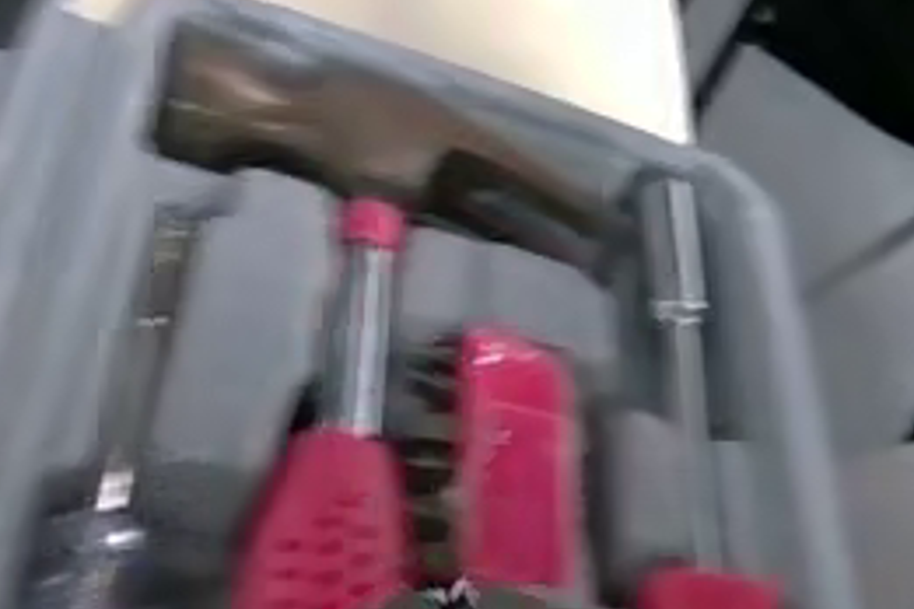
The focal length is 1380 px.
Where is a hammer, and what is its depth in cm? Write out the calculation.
Location: (246, 103)
Opposite edges: (167, 83), (600, 200)
Apparent size = √((600 − 167)² + (200 − 83)²) = 449 px
Actual size ≈ 7.4 cm
Depth = focal length × actual size / apparent size = 1380 × 7.4 / 449 = 22.7 cm
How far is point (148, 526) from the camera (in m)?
0.170
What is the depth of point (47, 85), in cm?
21.0
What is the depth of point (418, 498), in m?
0.179
